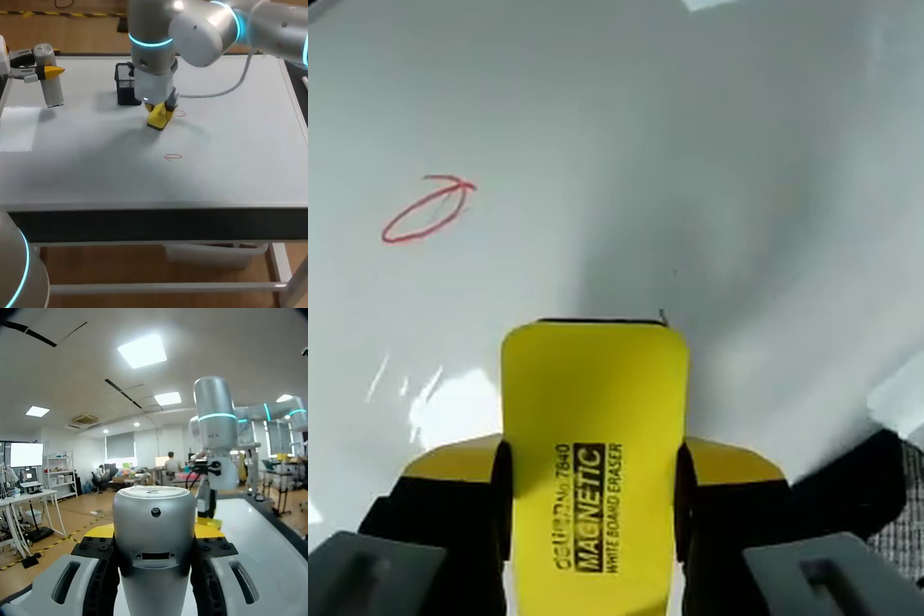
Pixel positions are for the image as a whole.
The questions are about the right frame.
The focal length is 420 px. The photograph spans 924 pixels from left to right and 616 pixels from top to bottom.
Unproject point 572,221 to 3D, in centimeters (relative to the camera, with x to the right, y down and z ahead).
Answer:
(-1.7, -3.5, 16.4)

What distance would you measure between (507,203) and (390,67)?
9.3 cm

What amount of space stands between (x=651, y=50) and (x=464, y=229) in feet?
0.369

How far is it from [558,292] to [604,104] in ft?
0.263

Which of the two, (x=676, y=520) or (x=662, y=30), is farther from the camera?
(x=662, y=30)

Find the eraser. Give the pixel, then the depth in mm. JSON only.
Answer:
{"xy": [592, 412], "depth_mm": 96}

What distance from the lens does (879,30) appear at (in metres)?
0.156

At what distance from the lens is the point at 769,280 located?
17.1cm

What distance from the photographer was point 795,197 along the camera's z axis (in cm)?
16.7

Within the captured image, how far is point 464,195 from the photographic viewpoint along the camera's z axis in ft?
0.525

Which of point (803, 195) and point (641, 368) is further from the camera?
point (803, 195)

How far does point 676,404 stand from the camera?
9.7cm

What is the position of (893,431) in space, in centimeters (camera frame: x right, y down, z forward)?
(15.0, 7.1, 18.2)

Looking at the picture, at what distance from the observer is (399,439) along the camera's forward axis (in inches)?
6.86

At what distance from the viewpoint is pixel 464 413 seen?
17.3 centimetres

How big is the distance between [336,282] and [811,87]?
24.2 cm

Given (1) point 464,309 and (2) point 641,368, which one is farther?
(1) point 464,309

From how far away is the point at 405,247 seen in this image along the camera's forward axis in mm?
162
